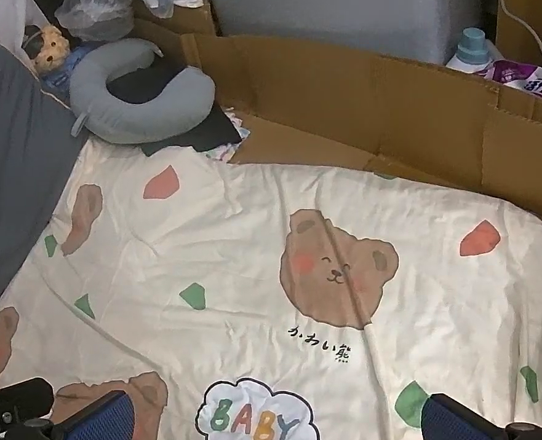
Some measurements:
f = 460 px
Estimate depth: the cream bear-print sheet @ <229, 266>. Looks like 72.4cm.
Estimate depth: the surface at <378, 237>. Looks like 69.5cm.
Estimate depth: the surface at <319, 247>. Looks like 70.7cm.
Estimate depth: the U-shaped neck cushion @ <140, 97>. Looks like 86.0cm.
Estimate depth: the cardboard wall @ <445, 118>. Looks like 66.1cm.
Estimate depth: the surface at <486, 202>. Looks like 68.2cm.
